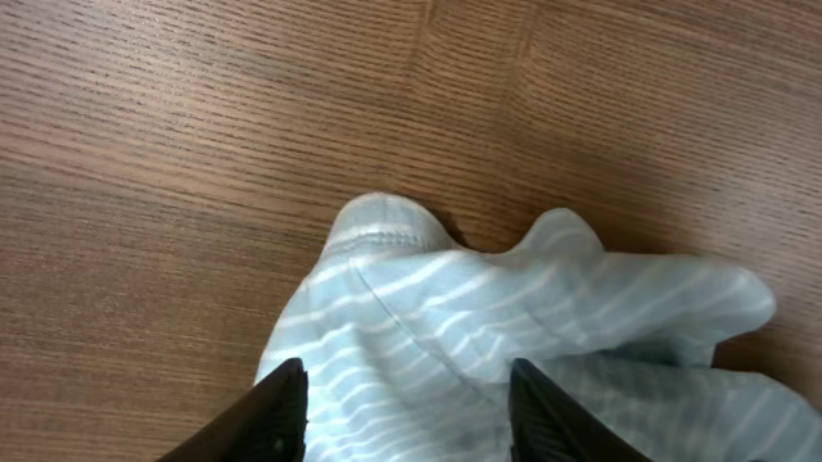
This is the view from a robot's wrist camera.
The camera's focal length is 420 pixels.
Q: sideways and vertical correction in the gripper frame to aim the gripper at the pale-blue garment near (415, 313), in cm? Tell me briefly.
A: Shift 0.2cm to the right and 2.6cm down.
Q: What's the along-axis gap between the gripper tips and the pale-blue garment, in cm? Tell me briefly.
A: 5.8cm or so.
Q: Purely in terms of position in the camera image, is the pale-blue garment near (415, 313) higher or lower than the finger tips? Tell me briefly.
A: The pale-blue garment near (415, 313) is higher in the camera image.
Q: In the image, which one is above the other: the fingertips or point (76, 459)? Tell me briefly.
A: The fingertips appear above point (76, 459) in the image.
